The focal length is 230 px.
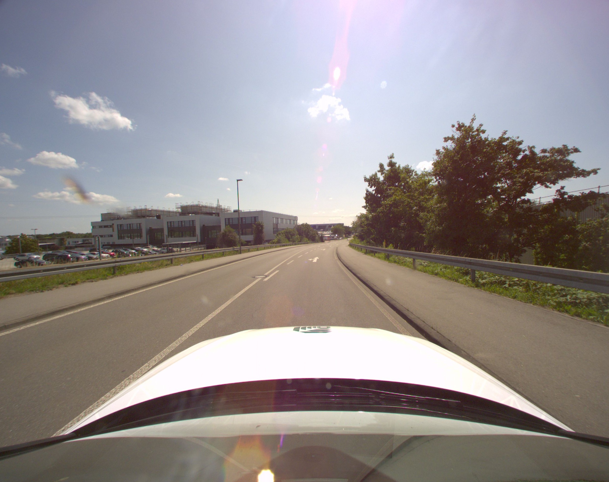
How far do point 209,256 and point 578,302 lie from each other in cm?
2028

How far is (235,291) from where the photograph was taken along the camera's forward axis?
22.1 feet

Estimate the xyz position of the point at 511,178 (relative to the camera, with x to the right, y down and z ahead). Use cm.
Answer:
(776, -231, 871)

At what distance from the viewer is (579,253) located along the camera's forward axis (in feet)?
20.6

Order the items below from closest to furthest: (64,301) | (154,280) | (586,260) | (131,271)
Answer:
(64,301) → (586,260) → (154,280) → (131,271)

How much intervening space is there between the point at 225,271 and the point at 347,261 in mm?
7451

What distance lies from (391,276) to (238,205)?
2036cm

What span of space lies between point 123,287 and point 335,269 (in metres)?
8.52

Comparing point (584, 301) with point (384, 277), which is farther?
point (384, 277)

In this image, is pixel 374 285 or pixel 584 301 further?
pixel 374 285

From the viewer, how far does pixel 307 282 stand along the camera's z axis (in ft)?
26.9

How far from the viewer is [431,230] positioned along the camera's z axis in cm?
1259

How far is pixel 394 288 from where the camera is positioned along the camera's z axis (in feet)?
20.8

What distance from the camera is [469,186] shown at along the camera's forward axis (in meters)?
10.2

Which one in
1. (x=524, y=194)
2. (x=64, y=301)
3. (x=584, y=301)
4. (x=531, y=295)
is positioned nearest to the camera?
(x=584, y=301)

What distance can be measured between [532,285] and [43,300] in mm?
12028

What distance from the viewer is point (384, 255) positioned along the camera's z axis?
16.1 m

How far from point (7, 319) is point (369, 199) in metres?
24.7

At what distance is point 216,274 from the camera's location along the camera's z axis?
414 inches

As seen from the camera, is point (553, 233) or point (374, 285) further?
point (553, 233)

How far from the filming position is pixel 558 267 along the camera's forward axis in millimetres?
4162

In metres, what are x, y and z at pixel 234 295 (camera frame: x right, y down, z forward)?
(-2.07, 1.52, 6.35)

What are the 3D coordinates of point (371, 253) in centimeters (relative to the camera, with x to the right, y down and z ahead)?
(546, 115, 1992)
